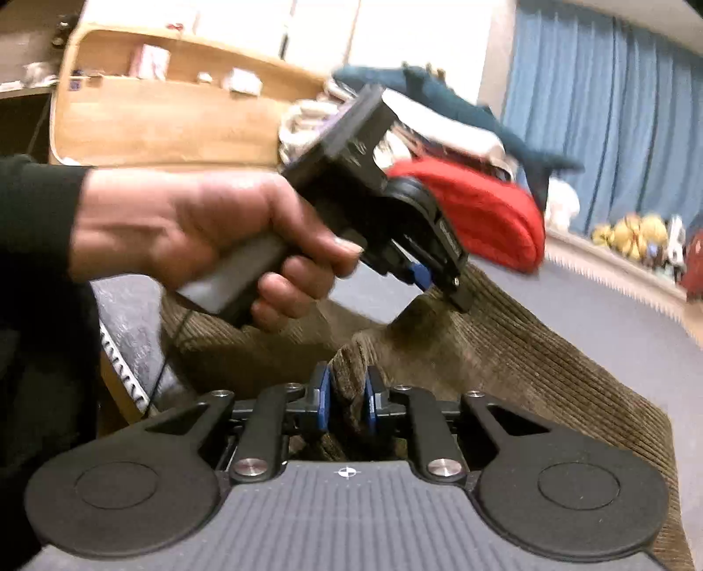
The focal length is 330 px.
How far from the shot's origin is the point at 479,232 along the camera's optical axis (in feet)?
3.196

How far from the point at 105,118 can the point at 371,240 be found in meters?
1.094

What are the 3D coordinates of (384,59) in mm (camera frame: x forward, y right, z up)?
(1412, 172, 1260)

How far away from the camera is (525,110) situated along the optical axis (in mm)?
1672

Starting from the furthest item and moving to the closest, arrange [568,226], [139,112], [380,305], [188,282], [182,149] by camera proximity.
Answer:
[568,226] → [182,149] → [139,112] → [380,305] → [188,282]

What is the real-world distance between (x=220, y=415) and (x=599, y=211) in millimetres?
2193

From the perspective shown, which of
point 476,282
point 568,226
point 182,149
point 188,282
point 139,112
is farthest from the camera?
point 568,226

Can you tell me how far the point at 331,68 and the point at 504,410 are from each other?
184.3 centimetres

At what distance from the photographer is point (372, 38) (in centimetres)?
138.6

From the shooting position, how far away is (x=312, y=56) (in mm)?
1318

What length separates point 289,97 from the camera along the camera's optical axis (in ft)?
4.318

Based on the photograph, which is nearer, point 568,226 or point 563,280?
point 563,280

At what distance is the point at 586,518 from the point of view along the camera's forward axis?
3.6 centimetres

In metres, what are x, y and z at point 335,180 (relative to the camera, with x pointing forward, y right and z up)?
(0.203, -0.011, 0.076)

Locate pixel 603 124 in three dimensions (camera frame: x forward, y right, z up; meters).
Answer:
(1.402, 1.585, 1.092)

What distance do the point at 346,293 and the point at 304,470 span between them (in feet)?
1.586

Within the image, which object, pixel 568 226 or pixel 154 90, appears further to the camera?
pixel 568 226

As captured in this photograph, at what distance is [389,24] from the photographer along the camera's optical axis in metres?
1.316

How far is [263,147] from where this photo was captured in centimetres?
131.8

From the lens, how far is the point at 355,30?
1395 millimetres

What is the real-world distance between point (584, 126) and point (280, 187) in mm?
2236

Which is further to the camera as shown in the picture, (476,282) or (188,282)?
(476,282)

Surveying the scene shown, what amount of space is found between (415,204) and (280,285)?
10.2 cm
